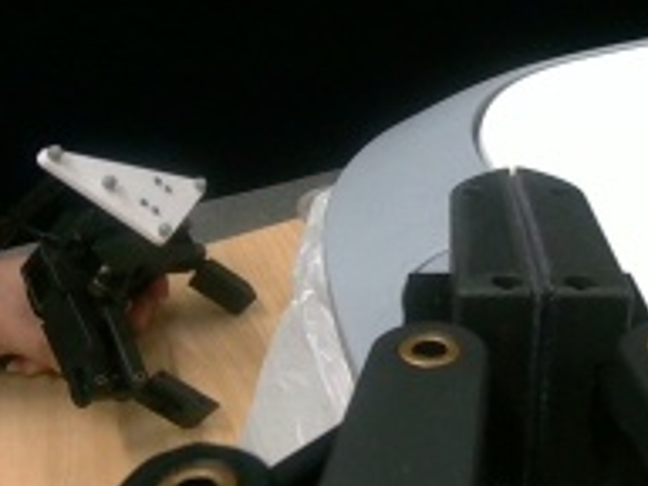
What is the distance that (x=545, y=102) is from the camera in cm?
17.3

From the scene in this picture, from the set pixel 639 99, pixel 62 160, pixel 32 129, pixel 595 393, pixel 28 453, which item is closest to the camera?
pixel 595 393

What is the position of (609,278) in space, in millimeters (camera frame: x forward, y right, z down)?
(78, 32, 4)

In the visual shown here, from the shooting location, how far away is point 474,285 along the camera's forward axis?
0.263 ft

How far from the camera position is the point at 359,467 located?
0.193 ft

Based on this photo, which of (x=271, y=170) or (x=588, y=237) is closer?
(x=588, y=237)

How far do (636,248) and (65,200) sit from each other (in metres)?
0.375

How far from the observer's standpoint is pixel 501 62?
145.8cm

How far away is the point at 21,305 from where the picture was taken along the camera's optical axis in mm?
430

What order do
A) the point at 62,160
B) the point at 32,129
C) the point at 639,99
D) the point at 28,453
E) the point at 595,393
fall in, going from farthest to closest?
1. the point at 32,129
2. the point at 28,453
3. the point at 62,160
4. the point at 639,99
5. the point at 595,393

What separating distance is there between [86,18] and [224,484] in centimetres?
122.3

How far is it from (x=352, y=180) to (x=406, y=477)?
0.107m

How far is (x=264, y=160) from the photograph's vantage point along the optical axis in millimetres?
1413

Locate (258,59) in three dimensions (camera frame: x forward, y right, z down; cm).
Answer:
(129.2, -11.0, -32.1)

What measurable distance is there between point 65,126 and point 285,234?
0.798 metres

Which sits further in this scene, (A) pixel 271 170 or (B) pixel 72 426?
(A) pixel 271 170

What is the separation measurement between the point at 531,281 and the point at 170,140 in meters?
1.293

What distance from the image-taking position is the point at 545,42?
4.791 feet

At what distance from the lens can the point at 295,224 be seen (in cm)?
59.4

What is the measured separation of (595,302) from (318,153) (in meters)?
1.383

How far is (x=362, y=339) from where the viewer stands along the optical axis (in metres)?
0.099

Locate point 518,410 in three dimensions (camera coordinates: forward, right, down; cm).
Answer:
(8.0, 2.2, 1.9)

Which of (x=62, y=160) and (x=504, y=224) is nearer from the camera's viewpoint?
(x=504, y=224)
